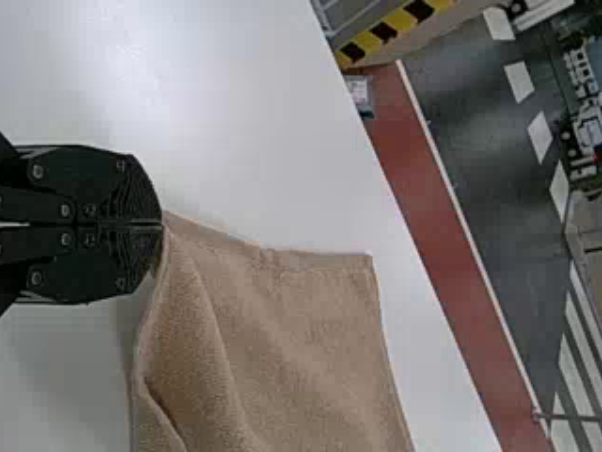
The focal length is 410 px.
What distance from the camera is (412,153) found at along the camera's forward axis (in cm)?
265.4

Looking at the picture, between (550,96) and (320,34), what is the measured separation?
31.536 feet

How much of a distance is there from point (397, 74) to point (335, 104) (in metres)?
2.570

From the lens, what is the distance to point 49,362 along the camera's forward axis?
0.217 metres

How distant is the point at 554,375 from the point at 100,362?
442.4 centimetres

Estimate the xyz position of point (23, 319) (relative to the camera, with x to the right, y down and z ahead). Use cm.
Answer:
(-14.8, 5.0, 21.4)

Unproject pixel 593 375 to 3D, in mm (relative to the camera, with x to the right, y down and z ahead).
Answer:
(3465, 1775, 4819)

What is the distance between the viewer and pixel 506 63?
233.33 inches

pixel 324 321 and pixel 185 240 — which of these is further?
pixel 324 321

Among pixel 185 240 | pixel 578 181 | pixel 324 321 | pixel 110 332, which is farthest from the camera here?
pixel 578 181

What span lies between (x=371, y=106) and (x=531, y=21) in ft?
24.354

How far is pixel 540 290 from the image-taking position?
408.9 centimetres

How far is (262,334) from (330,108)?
0.283 m

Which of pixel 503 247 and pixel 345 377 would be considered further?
pixel 503 247

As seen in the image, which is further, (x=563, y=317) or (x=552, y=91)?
(x=552, y=91)

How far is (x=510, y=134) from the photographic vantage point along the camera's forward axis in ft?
16.010

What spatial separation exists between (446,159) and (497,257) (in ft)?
3.221

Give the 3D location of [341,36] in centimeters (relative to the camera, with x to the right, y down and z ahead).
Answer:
(20.5, -96.3, 206.5)

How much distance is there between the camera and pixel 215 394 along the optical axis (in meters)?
0.262

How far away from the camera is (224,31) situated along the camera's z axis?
15.11 inches

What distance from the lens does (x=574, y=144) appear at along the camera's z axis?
8124 millimetres

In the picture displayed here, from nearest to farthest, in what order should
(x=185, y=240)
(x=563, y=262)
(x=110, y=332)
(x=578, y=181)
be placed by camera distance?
(x=110, y=332) → (x=185, y=240) → (x=563, y=262) → (x=578, y=181)

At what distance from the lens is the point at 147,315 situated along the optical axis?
25.6 cm
